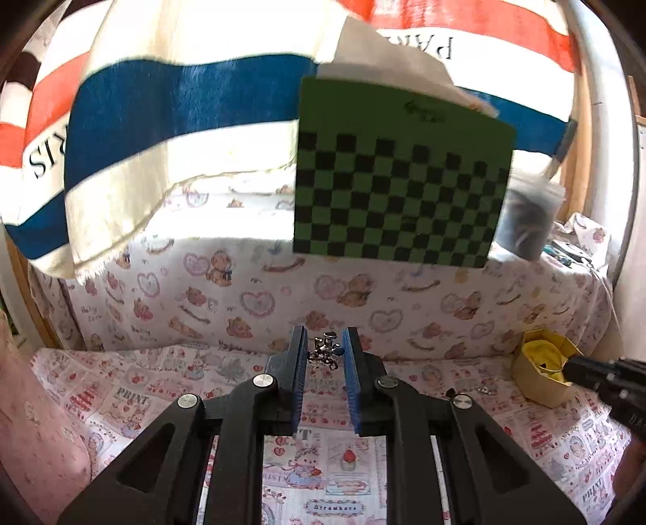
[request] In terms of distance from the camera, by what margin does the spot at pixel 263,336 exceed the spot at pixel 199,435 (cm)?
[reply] 20.8 centimeters.
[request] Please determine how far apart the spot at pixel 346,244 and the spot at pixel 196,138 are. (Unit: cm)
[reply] 15.2 centimeters.
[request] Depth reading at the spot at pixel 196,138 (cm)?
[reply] 16.4 centimeters.
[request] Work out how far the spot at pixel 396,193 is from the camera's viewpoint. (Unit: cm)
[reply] 16.6 centimeters.
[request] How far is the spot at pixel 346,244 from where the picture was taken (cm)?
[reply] 18.8 centimeters.
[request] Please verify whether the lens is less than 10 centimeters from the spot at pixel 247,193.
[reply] Nope.
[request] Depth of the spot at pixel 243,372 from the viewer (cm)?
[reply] 24.6 centimeters.
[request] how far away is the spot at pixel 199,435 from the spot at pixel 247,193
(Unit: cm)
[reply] 29.2 centimeters.
